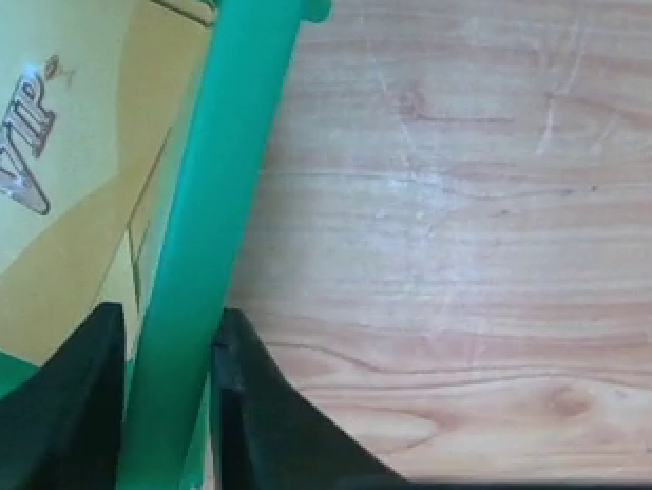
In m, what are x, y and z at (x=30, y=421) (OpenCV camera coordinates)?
(-0.031, 0.018, 0.092)

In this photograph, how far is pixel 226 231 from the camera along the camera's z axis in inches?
4.87

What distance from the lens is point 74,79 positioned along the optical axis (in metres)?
0.180

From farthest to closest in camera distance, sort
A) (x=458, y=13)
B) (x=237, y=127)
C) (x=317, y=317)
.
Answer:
(x=317, y=317)
(x=458, y=13)
(x=237, y=127)

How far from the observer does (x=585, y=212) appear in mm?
209

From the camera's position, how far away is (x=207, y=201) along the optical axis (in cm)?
12.2

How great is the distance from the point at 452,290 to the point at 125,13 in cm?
9.6

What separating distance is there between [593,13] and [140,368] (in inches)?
4.83

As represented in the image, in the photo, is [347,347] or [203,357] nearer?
[203,357]

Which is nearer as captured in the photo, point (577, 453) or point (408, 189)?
point (408, 189)

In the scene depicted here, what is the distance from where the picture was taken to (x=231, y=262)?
4.94 inches

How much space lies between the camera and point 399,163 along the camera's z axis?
0.202 meters

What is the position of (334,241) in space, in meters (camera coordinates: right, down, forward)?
(0.001, -0.001, 0.208)

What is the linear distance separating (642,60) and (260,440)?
142 millimetres

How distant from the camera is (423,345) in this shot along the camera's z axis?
21.9 cm

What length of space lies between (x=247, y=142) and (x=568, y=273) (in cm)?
11.7

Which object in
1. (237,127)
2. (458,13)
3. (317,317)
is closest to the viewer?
(237,127)

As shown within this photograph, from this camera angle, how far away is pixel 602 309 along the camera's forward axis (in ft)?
0.715

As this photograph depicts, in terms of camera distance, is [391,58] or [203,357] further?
[391,58]

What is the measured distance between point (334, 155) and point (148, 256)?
4.6cm

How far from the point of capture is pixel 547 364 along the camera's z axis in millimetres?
222

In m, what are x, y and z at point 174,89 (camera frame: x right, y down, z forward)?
(-0.031, -0.032, 0.183)

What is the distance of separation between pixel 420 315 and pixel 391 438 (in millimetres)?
33
